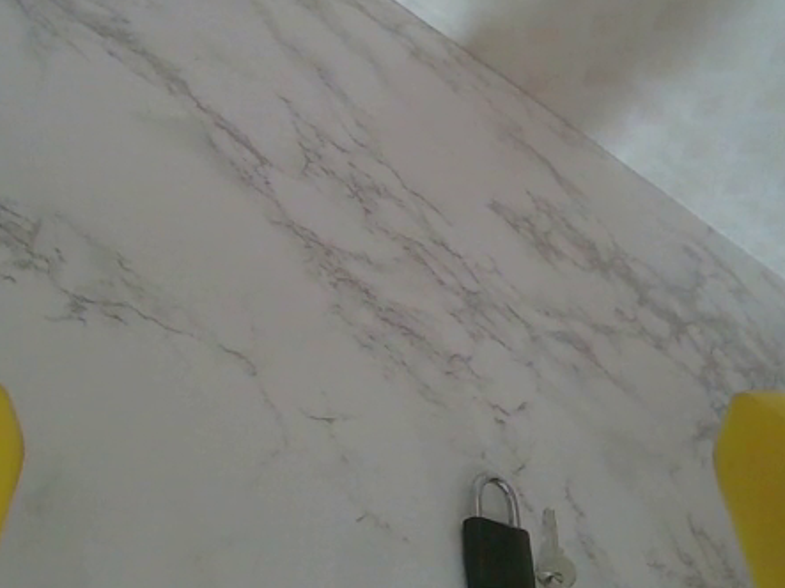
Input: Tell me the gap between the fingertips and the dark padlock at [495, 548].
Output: Around 21.9 cm
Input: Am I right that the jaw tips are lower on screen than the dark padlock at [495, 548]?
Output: No
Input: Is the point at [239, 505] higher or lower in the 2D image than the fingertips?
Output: Lower
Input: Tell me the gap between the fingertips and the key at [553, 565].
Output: Around 26.2 cm
